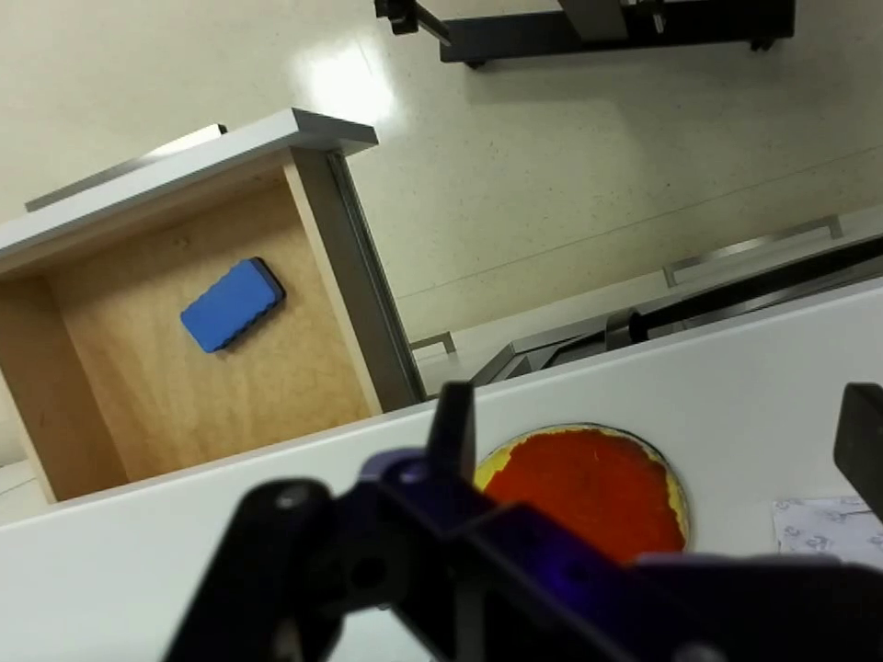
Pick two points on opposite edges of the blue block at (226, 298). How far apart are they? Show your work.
True size ≈ 5.6 cm
Edges: (214, 283), (249, 325)
Size in pixels = √((249 − 214)² + (325 − 283)²) = 55 px
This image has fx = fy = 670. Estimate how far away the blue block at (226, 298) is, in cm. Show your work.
Depth = focal length × true size ÷ size in pixels = 670 × 5.6 ÷ 55 = 68.2 cm
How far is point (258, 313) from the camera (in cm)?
70.8
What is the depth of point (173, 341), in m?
0.746
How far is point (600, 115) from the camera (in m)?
1.412
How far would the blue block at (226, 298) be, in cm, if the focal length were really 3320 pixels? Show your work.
Depth = focal length × true size ÷ size in pixels = 3320 × 5.6 ÷ 55 = 338.0 cm
